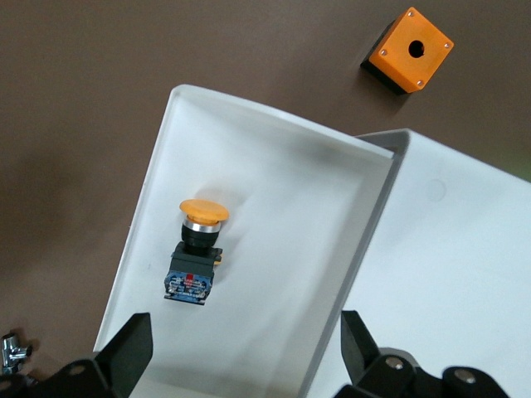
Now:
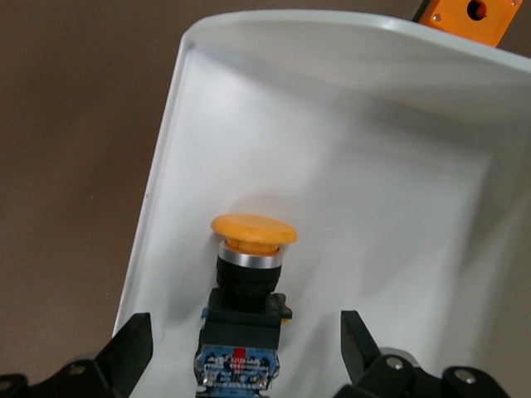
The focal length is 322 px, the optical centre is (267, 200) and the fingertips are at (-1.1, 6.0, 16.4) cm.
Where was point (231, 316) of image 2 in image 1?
[187, 257]
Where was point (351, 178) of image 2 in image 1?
[272, 183]
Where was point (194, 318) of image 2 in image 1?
[168, 257]
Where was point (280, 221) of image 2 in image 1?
[221, 206]
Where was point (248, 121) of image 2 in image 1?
[211, 144]
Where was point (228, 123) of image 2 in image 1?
[198, 144]
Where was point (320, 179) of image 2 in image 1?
[253, 182]
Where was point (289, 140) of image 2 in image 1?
[236, 157]
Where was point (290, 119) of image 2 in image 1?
[238, 145]
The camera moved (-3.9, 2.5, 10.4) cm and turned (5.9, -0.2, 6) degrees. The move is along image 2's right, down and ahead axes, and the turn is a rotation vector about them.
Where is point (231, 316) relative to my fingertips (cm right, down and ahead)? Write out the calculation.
In image 1: (187, 257)
Lens distortion: small
Without the rotation = (187, 257) rotated by (-5.9, 0.2, -6) degrees = (194, 300)
Parallax in x = 194 − 231 = -37 px
Pixels from centre = 194 − 267 = -73 px
Depth = (focal length × move right − pixels from centre × move ahead) / parallax = (322 × (-3.9) − (-73) × 10.4) / (-37) = (-1255.8 − (-759.2)) / (-37) = -496.6 / (-37) = 13.4 cm
Right of the camera = (x − centre x) × depth / focal length = (231 − 267) × 13.4 / 322 = -1.5 cm
Down from the camera = (y − centre y) × depth / focal length = (316 − 200) × 13.4 / 322 = 4.8 cm
Offset = (right, down, depth) − fingertips = (-1.5, 4.8, 13.4) − (-1.1, 6.0, 16.4) = (-0.4, -1.2, -3.0) cm
Between the fingers? maybe
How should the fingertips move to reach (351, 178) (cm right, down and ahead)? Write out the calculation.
In image 1: (272, 183)
Lens distortion: small
Without the rotation = (272, 183) rotated by (-5.9, 0.2, -6) degrees = (273, 216)
Parallax in x = 273 − 351 = -78 px
Pixels from centre = 273 − 267 = 6 px
Depth = (focal length × move right − pixels from centre × move ahead) / parallax = (322 × (-3.9) − 6 × 10.4) / (-78) = (-1255.8 − 62.4) / (-78) = -1318.2 / (-78) = 16.9 cm
Right of the camera = (x − centre x) × depth / focal length = (351 − 267) × 16.9 / 322 = 4.4 cm
Down from the camera = (y − centre y) × depth / focal length = (178 − 200) × 16.9 / 322 = -1.2 cm
Offset = (right, down, depth) − fingertips = (4.4, -1.2, 16.9) − (-1.1, 6.0, 16.4) = (5.5, -7.2, 0.5) cm
Between the fingers? no
